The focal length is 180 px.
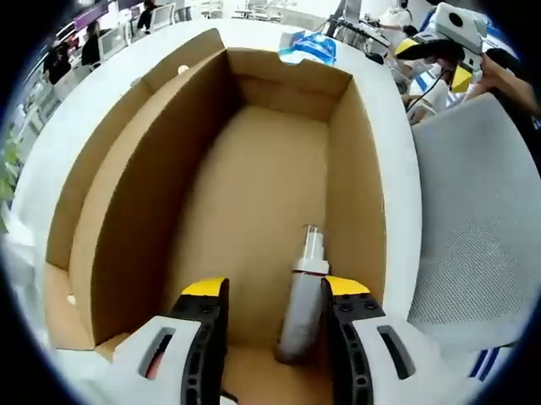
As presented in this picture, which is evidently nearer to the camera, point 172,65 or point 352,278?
point 352,278

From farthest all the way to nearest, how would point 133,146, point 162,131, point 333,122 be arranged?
1. point 333,122
2. point 162,131
3. point 133,146

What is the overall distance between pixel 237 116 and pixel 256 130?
0.036 meters

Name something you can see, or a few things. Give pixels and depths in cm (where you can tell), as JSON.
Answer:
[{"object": "open box", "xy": [253, 169], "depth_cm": 18.7}, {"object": "grey mesh chair", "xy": [481, 237]}]

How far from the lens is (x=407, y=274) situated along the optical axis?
173 millimetres

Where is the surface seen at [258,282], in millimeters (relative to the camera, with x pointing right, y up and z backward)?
(-16, -71, -145)

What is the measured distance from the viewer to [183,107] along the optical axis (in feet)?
0.399

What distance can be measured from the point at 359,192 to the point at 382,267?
0.062 meters

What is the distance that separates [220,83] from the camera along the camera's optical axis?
167 mm

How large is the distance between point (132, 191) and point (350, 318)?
0.468 feet

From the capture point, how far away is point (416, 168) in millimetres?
248

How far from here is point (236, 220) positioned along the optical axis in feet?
0.536

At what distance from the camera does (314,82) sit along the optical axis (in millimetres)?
175

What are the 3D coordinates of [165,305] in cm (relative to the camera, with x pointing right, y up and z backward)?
(-10.4, -9.7, -12.1)

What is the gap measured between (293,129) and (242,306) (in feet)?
0.687

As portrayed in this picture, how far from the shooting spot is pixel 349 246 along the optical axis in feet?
0.416

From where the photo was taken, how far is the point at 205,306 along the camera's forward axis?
71 millimetres

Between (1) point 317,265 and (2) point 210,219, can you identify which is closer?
(1) point 317,265
